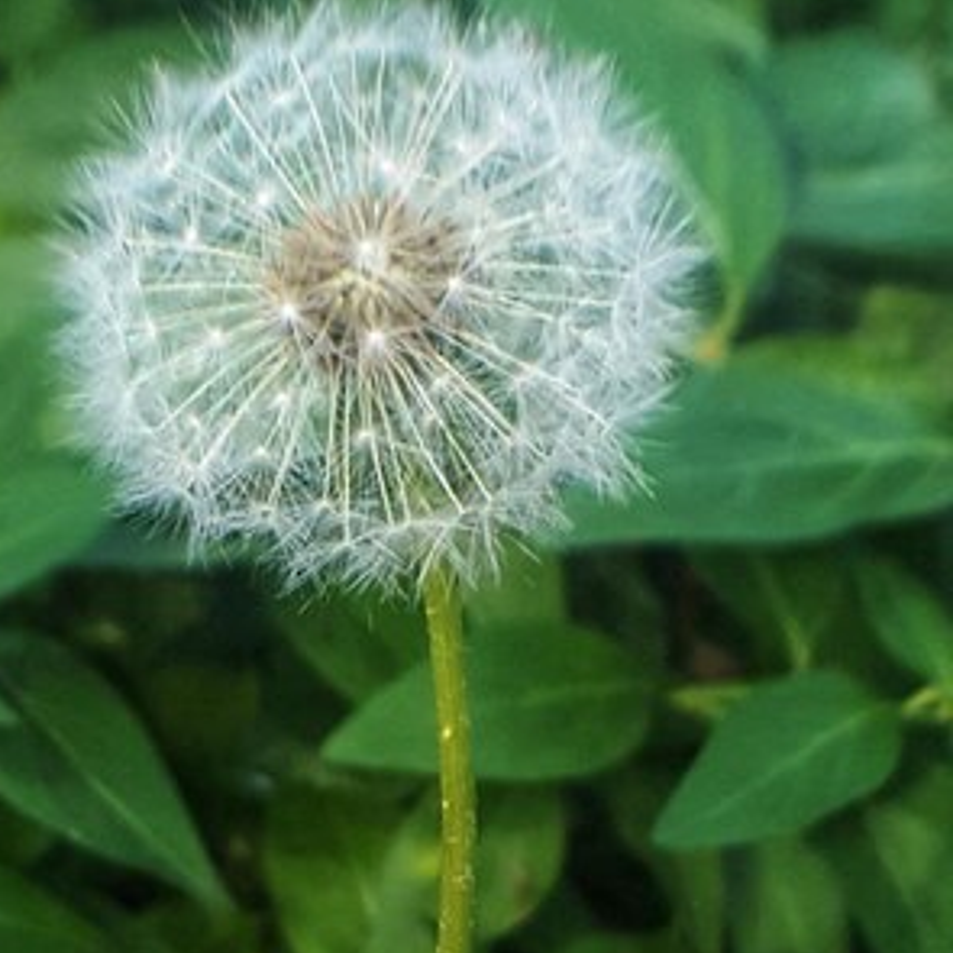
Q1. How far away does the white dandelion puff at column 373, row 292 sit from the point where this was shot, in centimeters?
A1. 25 centimeters

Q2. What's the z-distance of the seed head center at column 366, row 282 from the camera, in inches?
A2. 10 inches

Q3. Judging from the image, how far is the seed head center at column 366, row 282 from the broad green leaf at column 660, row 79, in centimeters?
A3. 13 centimeters

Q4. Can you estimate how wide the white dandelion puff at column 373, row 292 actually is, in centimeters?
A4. 5 centimeters

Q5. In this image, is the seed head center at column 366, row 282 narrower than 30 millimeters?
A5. yes

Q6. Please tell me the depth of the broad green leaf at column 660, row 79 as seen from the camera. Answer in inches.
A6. 15 inches

